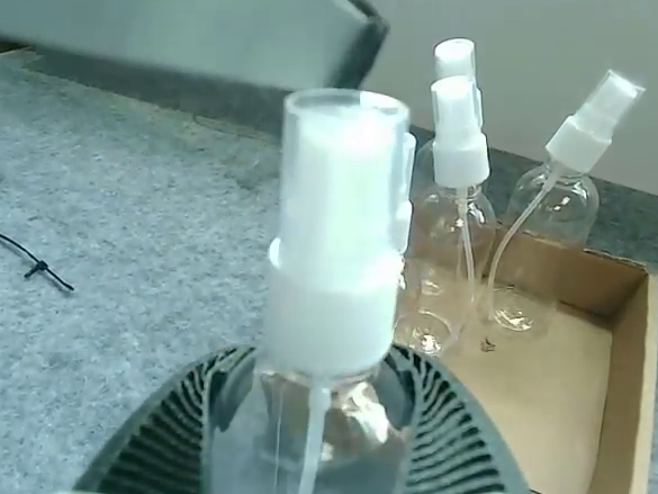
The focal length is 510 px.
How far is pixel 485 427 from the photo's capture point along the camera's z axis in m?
0.09

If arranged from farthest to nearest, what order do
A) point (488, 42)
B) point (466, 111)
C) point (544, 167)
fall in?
1. point (488, 42)
2. point (544, 167)
3. point (466, 111)

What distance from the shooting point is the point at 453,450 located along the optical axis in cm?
8.5

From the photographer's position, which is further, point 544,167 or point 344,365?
point 544,167

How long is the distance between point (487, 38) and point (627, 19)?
0.10 m

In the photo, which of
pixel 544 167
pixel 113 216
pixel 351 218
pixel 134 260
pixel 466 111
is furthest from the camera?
pixel 113 216

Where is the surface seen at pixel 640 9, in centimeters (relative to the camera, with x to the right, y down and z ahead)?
(21.8, -16.6, 35.3)

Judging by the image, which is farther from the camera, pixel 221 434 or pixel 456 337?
pixel 456 337

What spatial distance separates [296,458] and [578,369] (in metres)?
0.22

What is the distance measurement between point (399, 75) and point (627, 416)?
0.36 meters

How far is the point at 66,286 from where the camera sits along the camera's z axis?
12.03 inches

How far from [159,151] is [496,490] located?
42.4cm

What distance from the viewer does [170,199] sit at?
387mm

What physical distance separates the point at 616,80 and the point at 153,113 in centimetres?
41.6

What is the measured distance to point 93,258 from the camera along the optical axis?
1.090 ft

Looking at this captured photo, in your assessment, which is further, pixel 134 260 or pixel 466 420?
pixel 134 260

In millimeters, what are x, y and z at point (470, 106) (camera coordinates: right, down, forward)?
(56, -55, 200)

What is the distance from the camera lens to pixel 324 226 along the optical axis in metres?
0.09

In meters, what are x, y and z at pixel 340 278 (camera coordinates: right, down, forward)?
(0.002, 0.006, 0.089)

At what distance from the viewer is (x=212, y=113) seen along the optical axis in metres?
0.51

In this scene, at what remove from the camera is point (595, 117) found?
0.22 meters

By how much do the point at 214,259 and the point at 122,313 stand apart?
0.07 metres

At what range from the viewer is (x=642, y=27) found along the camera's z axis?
1.176ft
